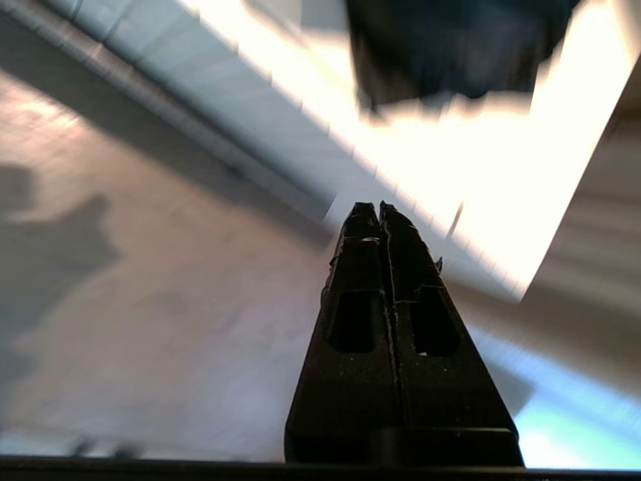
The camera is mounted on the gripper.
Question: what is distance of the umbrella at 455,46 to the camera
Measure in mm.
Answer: 200 mm from the camera.

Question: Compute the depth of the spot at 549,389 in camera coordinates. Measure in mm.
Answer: The spot at 549,389 sits about 605 mm away.

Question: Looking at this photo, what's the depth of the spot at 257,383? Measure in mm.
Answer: About 759 mm.

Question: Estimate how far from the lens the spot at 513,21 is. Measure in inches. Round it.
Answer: It's about 7 in away.

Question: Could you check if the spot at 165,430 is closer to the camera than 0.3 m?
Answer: No

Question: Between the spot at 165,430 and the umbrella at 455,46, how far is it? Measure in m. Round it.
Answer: 0.69 m or so.

